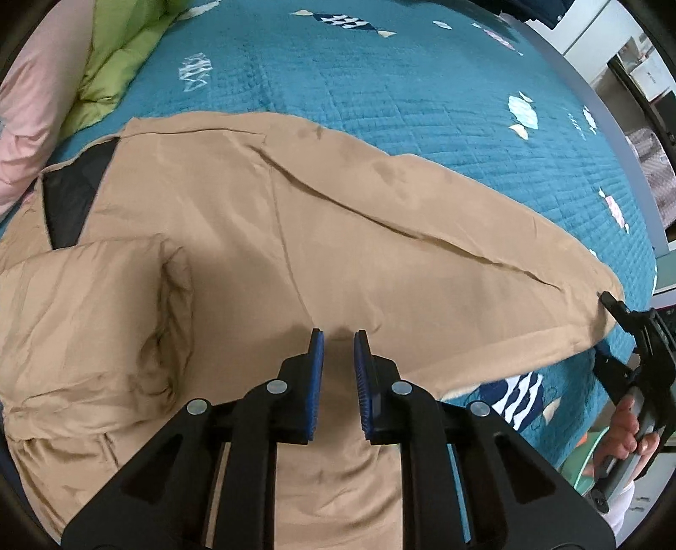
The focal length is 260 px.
From where this photo was taken, how far away is the tan jacket seen at <254, 237>? Answer: Looks like 5.8 inches.
How much distance lies between the spot at <185, 334> and the spot at <501, 141>, point to point? Answer: Just about 14.4 inches.
The spot at <265, 234> and the spot at <245, 303>: distance? Answer: roughly 1.6 inches
